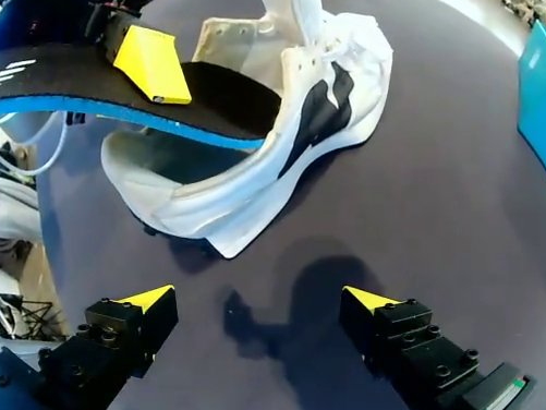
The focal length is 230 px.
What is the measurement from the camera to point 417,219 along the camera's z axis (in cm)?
16.9

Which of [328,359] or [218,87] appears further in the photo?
[328,359]

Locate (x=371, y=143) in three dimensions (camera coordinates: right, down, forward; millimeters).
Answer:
(91, -57, 194)

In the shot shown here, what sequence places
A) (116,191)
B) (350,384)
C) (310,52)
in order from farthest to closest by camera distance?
(116,191), (350,384), (310,52)

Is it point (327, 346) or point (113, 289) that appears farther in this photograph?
point (113, 289)

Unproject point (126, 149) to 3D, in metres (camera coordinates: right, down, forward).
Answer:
(-0.071, -0.027, 0.093)

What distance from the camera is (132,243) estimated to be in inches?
8.29

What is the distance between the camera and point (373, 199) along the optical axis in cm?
18.1

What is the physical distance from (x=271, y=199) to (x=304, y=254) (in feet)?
0.170

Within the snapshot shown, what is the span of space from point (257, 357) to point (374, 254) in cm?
12.8

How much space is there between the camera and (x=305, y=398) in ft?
0.468

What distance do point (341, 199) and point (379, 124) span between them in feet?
0.288

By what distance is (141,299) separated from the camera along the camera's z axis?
7.6cm

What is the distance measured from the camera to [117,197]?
0.232 metres

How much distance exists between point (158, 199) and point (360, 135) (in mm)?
163

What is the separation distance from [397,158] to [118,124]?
1.195 feet

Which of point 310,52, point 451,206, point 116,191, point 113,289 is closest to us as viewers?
point 310,52

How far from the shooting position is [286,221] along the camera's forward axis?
7.43 inches

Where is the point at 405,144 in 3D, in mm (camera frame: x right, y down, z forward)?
(128, -58, 188)

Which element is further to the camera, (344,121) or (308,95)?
(344,121)

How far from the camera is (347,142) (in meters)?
0.183

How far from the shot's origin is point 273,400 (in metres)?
0.146

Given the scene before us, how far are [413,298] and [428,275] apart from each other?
2.3 centimetres
